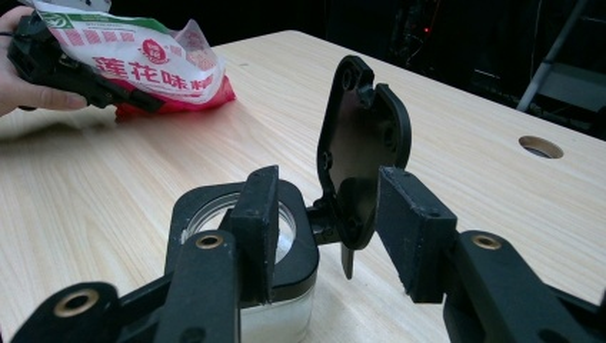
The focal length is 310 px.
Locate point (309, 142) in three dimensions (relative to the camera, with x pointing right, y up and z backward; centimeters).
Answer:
(0.8, 3.5, -37.2)

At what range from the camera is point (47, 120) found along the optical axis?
1.240 feet

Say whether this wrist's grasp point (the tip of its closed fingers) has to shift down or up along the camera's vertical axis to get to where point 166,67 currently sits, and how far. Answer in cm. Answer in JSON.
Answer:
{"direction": "up", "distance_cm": 11.1}

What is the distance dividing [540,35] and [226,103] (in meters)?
1.690

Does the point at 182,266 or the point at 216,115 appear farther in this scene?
the point at 216,115

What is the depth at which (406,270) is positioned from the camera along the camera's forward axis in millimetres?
78

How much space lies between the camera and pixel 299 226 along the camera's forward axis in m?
0.166

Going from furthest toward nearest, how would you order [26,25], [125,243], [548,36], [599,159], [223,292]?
[548,36] → [599,159] → [26,25] → [125,243] → [223,292]

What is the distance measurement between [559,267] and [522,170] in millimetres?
133

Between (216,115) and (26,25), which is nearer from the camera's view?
(26,25)

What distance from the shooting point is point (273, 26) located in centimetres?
152.8

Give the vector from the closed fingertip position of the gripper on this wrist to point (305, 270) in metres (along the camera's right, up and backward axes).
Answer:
(-0.008, -0.040, -0.034)

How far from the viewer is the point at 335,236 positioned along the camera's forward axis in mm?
167

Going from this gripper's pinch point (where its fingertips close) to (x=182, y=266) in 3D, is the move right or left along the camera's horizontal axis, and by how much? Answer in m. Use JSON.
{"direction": "left", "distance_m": 0.032}

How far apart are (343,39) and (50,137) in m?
1.472

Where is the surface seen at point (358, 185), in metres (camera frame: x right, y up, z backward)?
(0.025, -0.006, -0.138)

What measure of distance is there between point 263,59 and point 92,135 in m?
0.314

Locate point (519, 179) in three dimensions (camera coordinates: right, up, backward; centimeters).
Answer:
(23.9, -0.9, -33.9)

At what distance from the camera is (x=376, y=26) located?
1547 mm

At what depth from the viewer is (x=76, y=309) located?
2.14 inches

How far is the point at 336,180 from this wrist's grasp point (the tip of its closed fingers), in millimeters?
55

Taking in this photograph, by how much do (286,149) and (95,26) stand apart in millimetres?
212

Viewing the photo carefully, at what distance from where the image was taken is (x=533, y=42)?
1511 mm

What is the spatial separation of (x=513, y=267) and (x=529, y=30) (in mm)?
1965

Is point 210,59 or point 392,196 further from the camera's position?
point 210,59

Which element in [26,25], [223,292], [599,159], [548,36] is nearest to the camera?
[223,292]

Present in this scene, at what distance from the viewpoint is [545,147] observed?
15.51 inches
